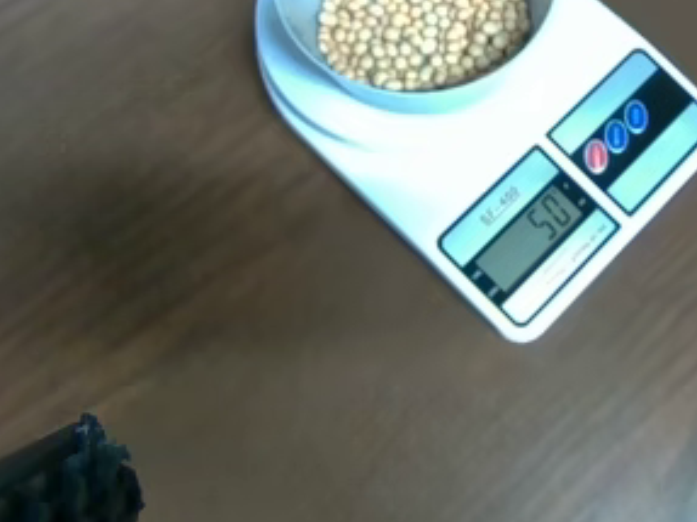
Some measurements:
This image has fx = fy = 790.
the spot at pixel (25,30) vs the spot at pixel (499,389) nearer = the spot at pixel (499,389)
range to the spot at pixel (251,81) = 41.1 cm
the spot at pixel (159,438) depth (from camera) = 37.2 cm
the spot at pixel (74,229) depth from viewpoint = 40.4 cm
